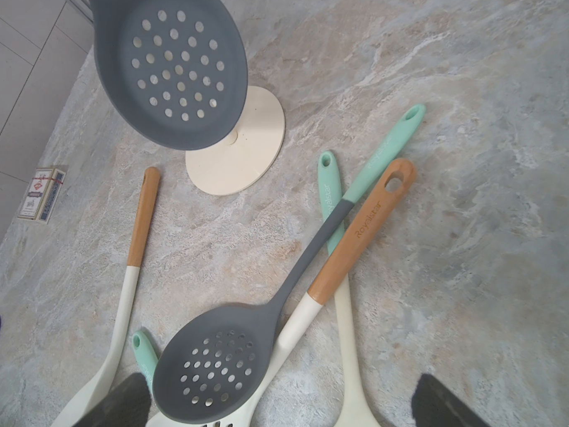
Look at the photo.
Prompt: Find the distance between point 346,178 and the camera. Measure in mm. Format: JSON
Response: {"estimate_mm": 283}

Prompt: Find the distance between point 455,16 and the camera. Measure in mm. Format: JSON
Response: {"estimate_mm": 292}

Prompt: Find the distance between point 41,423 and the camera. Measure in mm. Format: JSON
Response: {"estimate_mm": 339}

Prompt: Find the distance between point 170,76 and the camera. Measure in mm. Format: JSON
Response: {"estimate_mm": 224}

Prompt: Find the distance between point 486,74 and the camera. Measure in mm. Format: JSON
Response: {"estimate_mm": 261}

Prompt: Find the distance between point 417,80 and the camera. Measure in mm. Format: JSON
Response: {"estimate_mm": 286}

